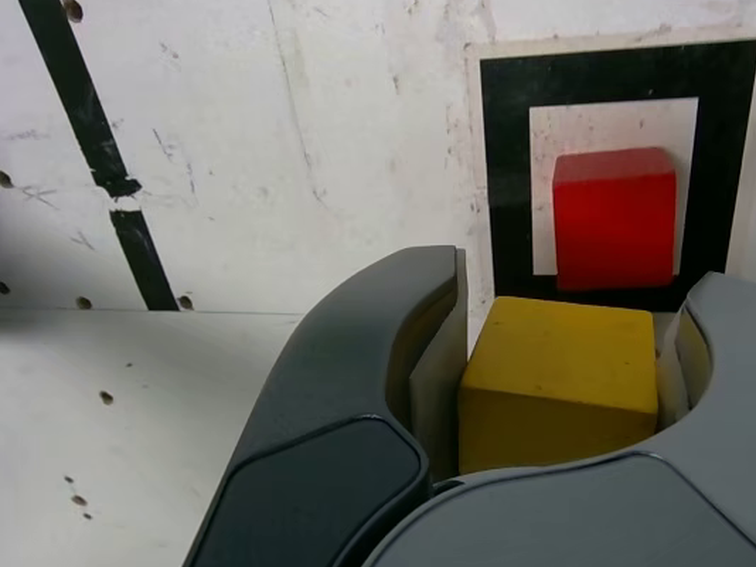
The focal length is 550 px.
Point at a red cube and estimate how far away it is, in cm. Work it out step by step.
Position in the image: (615, 197)
Opposite edges: (612, 152), (619, 287)
Apparent span = sqrt((619 - 612)^2 + (287 - 152)^2) = 135 px
Physical span: about 5.0 cm
Distance from the camera = focal length * physical span / apparent span = 550 * 5.0 / 135 = 20.4 cm
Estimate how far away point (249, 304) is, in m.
0.28
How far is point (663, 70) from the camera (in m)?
0.20
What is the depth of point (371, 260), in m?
0.26
